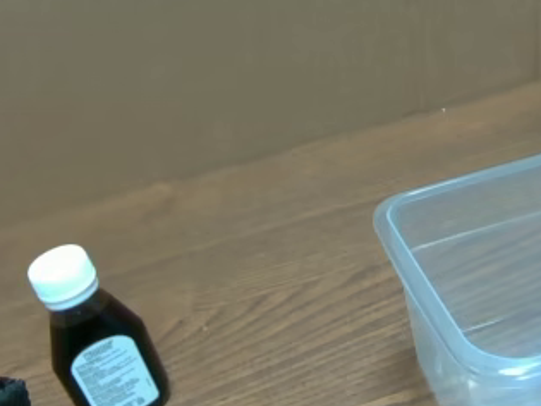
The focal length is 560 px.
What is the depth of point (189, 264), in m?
0.458
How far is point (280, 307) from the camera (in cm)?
38.8
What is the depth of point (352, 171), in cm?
53.6
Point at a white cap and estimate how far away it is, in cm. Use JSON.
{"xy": [60, 270], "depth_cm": 27.6}
